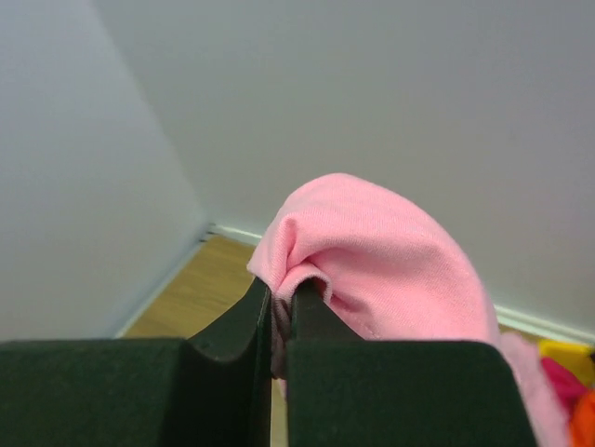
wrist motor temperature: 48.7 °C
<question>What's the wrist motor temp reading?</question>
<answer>48.7 °C</answer>
<question>Need depth of point (x=519, y=410) from the camera. Report lengths in cm.</question>
<answer>3.1 cm</answer>
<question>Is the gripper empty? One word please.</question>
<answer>No</answer>
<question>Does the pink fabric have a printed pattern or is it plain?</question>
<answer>The pink fabric looks plain, with no visible print.</answer>
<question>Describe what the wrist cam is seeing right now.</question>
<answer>A dark gripper is holding up a bunched piece of pink fabric in front of pale walls and a wood-look floor, with some bright yellow, magenta and orange items at the right edge.</answer>
